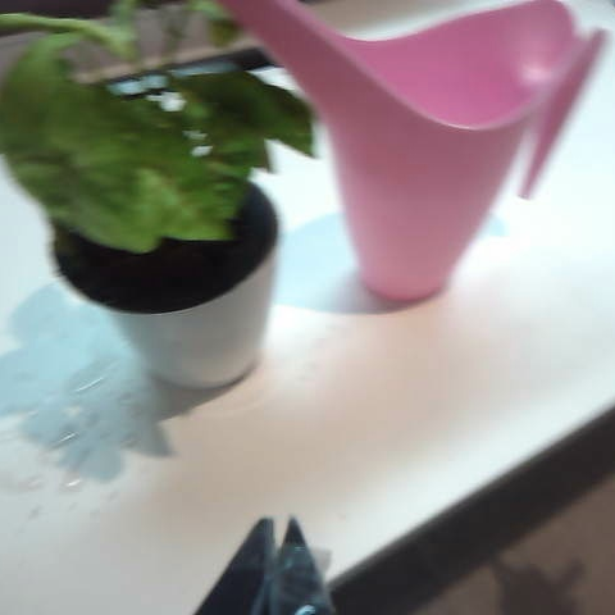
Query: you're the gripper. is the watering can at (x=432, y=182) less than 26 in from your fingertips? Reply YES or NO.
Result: YES
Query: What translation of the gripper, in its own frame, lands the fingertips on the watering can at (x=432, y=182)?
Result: right 2.6 in, down 1.1 in and forward 11.4 in
